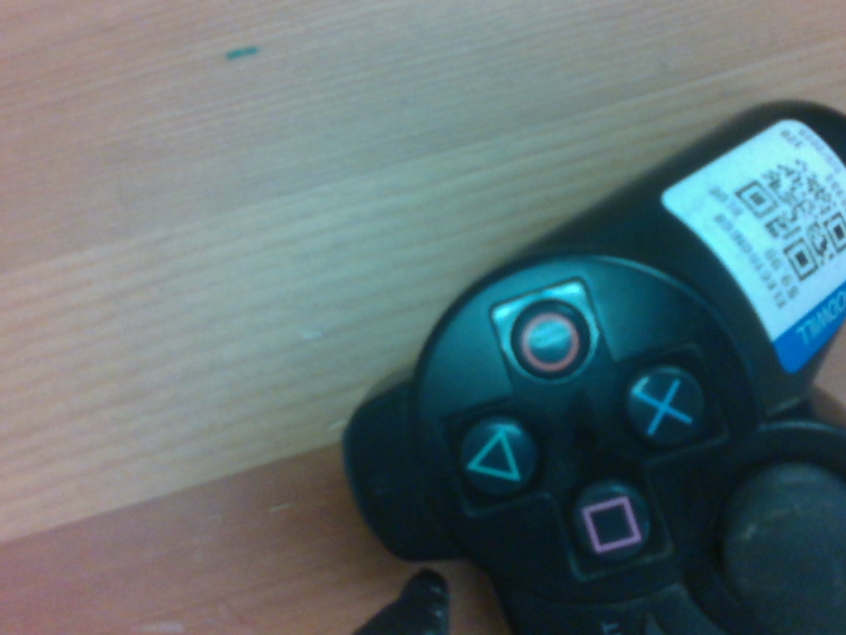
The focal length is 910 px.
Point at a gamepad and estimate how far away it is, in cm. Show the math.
Position in the image: (596, 365)
Edge pixels: (363, 404), (817, 369)
Span in pixels = √((817 − 363)² + (404 − 369)²) = 455 px
Actual span ≈ 6.3 cm
Depth = focal length × actual span ÷ span in pixels = 910 × 6.3 ÷ 455 = 12.6 cm
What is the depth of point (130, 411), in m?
0.157
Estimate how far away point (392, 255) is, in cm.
15.9
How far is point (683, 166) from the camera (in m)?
0.132
